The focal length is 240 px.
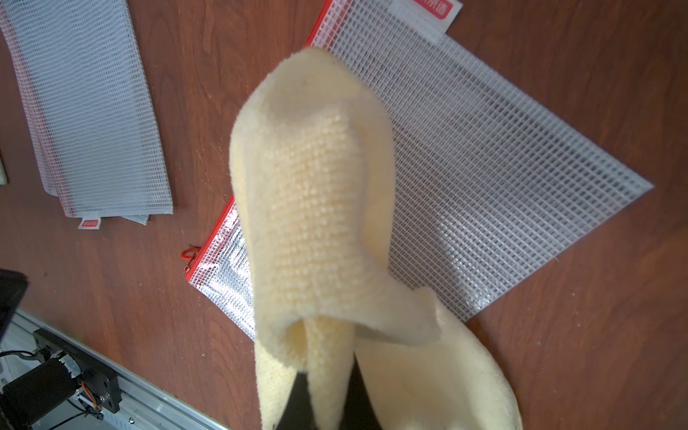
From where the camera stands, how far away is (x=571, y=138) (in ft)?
0.370

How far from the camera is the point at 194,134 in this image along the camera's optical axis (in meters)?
0.192

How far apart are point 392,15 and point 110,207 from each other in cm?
30.3

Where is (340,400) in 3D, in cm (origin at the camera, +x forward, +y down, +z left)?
(6.3, 4.6, -0.1)

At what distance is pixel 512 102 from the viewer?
0.117 m

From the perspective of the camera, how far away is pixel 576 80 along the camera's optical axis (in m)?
0.108

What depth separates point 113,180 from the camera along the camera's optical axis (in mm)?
236

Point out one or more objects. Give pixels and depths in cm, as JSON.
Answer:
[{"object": "yellow cloth", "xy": [316, 223], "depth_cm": 6.2}]

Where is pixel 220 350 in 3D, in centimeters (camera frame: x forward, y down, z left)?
(24.5, 13.1, 11.6)

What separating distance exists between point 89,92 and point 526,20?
12.96 inches

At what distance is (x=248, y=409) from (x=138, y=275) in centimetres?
17.9

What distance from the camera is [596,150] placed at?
11.1 centimetres

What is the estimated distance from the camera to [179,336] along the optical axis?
265 mm

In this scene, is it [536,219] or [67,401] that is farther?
[67,401]

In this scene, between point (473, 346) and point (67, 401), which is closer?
point (473, 346)

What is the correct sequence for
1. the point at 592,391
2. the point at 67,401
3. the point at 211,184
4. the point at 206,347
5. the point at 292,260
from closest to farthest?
the point at 292,260
the point at 592,391
the point at 211,184
the point at 206,347
the point at 67,401

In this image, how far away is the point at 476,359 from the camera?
5.69 inches

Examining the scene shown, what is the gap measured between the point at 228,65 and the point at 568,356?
0.269 metres
